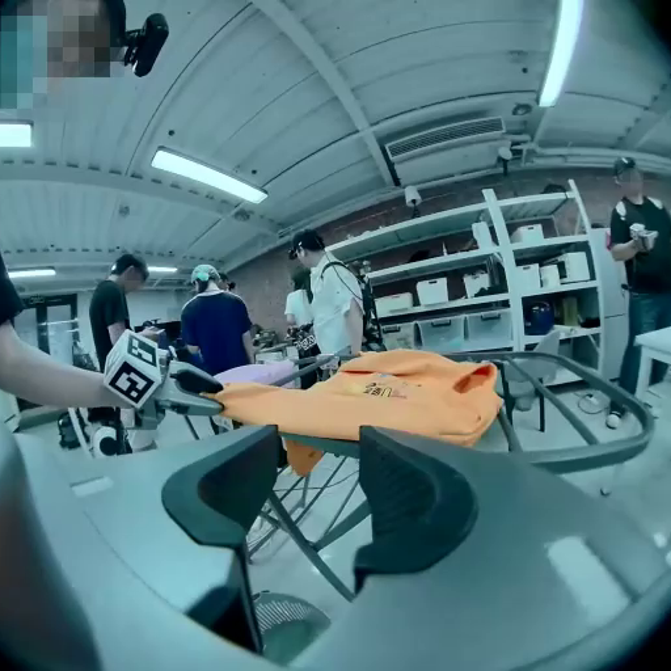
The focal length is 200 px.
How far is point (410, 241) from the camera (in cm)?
216.4
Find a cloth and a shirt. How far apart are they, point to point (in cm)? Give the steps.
Cloth: at (416, 392), depth ≈ 33.0 cm
Shirt: at (215, 317), depth ≈ 111.6 cm
Difference in the image plane ≈ 80.5 cm
Depth difference = 111.6 - 33.0 = 78.6 cm
Distance = √(difference in the image plane² + depth difference²) = √(80.5² + 78.6²) = 112.5 cm
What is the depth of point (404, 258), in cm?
227.7
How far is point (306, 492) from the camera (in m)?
0.883
